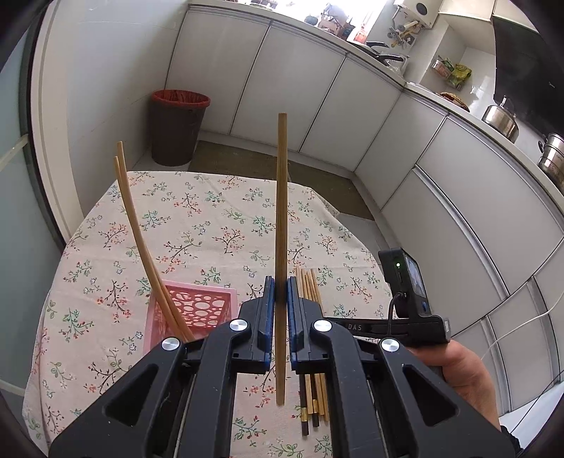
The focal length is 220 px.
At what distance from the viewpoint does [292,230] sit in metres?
0.43

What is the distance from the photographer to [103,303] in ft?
0.65

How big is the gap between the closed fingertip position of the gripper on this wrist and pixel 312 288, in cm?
23.0

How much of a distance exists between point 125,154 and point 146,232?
0.58m

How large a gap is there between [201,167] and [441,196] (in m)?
1.05

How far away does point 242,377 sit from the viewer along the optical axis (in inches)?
8.45

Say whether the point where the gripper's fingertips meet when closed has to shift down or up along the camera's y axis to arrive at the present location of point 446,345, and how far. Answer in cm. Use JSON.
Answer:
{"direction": "down", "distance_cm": 7.5}

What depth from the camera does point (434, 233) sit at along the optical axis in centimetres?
74.2

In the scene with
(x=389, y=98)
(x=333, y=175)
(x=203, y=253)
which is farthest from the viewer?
(x=333, y=175)

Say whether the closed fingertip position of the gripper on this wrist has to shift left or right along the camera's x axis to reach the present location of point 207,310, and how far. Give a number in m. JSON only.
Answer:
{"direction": "left", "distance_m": 0.074}

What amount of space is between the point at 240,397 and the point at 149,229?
280 mm

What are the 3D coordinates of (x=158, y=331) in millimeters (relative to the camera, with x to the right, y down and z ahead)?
(-104, 85, 147)

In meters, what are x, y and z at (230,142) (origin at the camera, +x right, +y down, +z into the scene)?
(-0.283, -0.479, 1.090)

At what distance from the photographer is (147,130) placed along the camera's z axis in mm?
780

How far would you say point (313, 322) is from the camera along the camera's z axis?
0.266 ft

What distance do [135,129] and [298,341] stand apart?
0.93 m

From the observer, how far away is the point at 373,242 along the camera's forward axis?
3.276 feet

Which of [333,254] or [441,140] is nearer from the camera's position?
[333,254]

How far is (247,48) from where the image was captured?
72.0 cm

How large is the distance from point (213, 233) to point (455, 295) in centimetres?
83.9

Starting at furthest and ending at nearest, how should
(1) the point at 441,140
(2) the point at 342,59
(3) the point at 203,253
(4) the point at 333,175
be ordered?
(4) the point at 333,175, (2) the point at 342,59, (1) the point at 441,140, (3) the point at 203,253

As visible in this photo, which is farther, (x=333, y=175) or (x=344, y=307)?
(x=333, y=175)

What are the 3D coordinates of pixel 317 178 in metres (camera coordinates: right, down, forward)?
(0.202, -0.303, 1.224)

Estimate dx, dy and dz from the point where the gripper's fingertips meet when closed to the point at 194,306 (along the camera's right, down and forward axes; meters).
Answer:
(-0.086, 0.040, 0.062)

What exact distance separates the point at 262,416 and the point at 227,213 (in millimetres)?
334

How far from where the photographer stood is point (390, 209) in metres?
1.01

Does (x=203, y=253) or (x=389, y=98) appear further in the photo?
(x=389, y=98)
